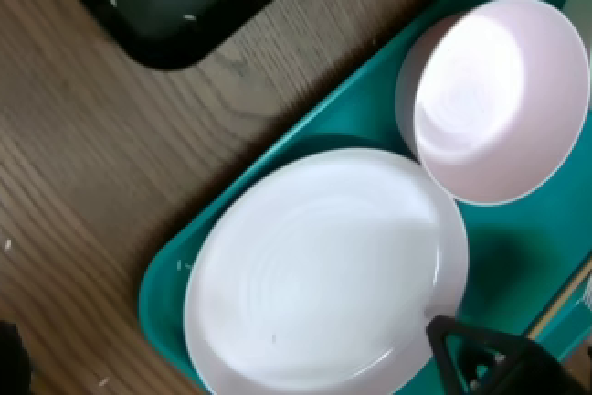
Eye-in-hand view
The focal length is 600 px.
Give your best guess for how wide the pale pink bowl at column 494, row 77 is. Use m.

0.116 metres

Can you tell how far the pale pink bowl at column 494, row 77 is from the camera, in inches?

14.5 inches

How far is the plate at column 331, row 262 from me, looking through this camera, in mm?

376 millimetres

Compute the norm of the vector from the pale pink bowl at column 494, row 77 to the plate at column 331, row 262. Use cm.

15.4 centimetres

